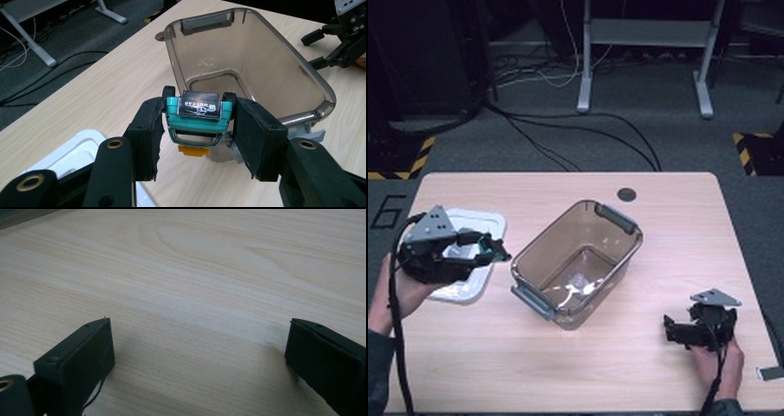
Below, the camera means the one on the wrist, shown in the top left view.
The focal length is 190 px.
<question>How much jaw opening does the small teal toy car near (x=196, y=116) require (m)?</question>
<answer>0.036 m.</answer>
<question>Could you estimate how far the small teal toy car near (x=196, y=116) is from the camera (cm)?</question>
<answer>10.0 cm.</answer>
